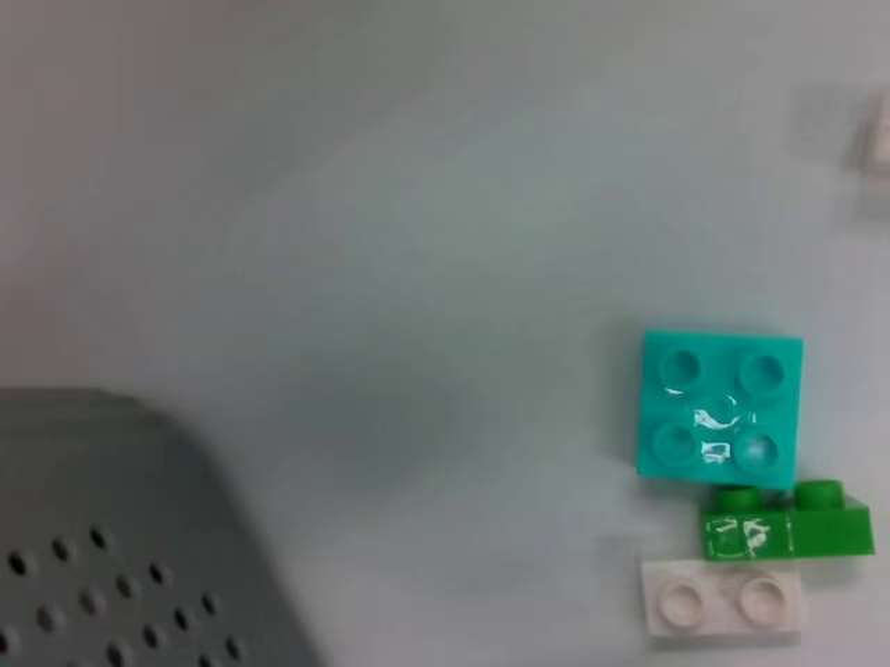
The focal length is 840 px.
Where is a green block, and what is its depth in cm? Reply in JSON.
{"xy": [814, 524], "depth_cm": 16.5}
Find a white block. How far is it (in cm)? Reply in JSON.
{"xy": [693, 598], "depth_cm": 17.5}
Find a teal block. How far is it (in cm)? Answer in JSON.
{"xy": [721, 395], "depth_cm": 17.3}
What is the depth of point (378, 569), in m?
0.20
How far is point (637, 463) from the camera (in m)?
0.18
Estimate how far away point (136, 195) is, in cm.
21.6
